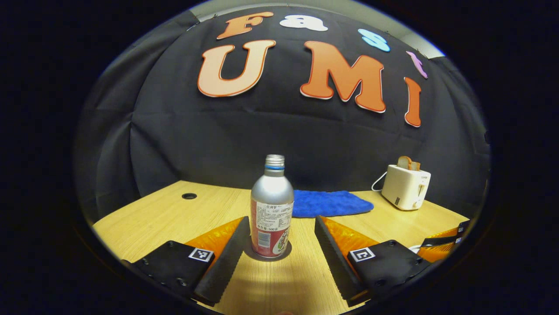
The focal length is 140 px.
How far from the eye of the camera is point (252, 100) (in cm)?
40.0

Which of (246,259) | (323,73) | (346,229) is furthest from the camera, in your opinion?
(323,73)

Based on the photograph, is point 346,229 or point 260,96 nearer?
point 346,229

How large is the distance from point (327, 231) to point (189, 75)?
0.623m

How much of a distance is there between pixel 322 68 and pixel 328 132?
268mm

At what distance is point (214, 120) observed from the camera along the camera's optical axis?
408mm

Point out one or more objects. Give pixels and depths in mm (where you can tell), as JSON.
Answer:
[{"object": "white toaster", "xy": [406, 186]}, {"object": "black cloth wall", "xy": [209, 144], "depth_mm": 428}, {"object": "water bottle", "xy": [271, 209]}, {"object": "blue towel", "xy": [329, 203], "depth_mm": 370}, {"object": "light wooden table", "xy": [144, 218]}]

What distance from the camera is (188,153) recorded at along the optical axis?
42.7cm

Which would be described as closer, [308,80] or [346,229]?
[346,229]

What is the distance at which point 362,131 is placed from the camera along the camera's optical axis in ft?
1.463

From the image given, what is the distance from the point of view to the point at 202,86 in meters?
0.367

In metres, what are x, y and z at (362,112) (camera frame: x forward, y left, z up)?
(0.422, -0.311, 0.201)

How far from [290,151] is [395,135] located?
469 mm

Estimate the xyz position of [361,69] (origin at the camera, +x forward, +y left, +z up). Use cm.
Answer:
(36.2, -32.9, 40.8)

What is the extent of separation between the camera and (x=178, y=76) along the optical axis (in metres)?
0.338

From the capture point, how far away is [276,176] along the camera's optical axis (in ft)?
0.545

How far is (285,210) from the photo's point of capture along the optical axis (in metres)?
0.159

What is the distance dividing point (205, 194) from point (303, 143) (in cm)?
36.5
